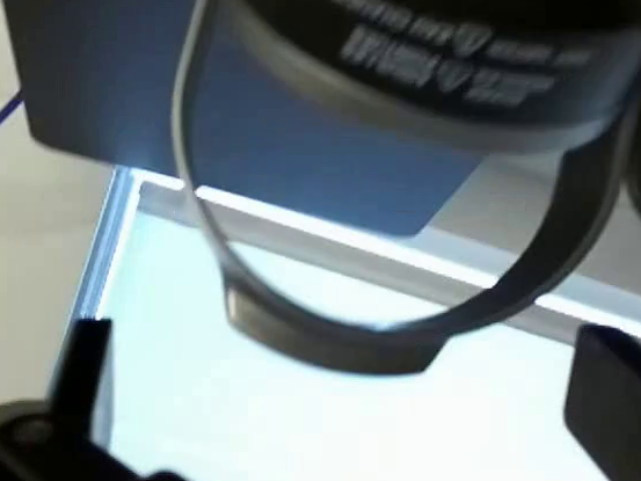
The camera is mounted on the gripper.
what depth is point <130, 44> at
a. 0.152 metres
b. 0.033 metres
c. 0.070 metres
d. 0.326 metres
d
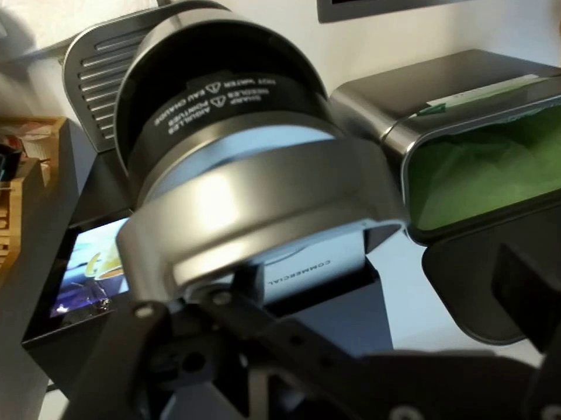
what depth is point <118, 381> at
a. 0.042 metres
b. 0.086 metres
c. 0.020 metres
b
